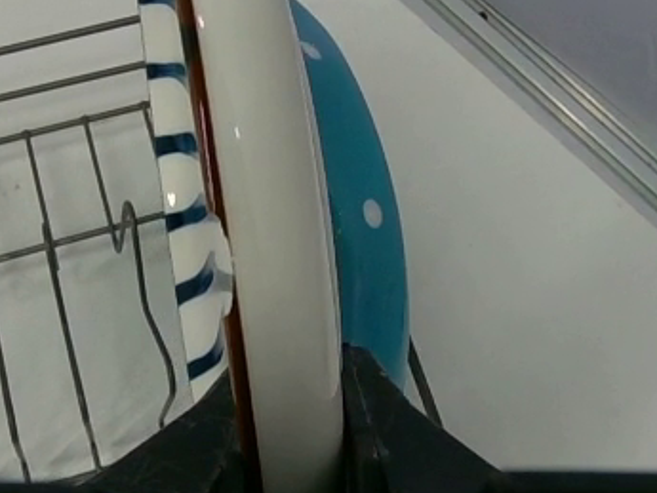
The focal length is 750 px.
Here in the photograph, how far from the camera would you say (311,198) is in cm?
10.3

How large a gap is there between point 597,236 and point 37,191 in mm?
296

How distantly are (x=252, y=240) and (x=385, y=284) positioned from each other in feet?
0.340

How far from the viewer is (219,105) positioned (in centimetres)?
9.9

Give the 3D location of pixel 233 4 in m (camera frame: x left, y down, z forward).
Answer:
(0.013, -0.033, 0.101)

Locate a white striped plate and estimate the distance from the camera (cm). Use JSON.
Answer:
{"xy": [256, 164], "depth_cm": 9.9}

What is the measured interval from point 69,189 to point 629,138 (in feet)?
1.066

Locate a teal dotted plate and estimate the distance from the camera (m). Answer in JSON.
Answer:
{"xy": [366, 240], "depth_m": 0.193}

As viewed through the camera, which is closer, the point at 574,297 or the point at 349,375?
the point at 349,375

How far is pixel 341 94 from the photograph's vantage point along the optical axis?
0.204 meters

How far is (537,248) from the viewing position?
0.400m

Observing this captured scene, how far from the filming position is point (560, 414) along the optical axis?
372 millimetres

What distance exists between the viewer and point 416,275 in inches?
15.33

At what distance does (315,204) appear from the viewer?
10.3 centimetres

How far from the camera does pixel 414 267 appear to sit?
390 mm

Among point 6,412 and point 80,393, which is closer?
point 6,412

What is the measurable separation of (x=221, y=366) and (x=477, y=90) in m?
0.351

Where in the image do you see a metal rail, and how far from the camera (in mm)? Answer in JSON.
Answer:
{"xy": [617, 126], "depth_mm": 459}

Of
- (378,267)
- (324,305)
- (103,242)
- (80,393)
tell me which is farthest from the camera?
(103,242)

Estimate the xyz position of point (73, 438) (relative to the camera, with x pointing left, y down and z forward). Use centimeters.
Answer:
(12.0, 9.0, 34.6)
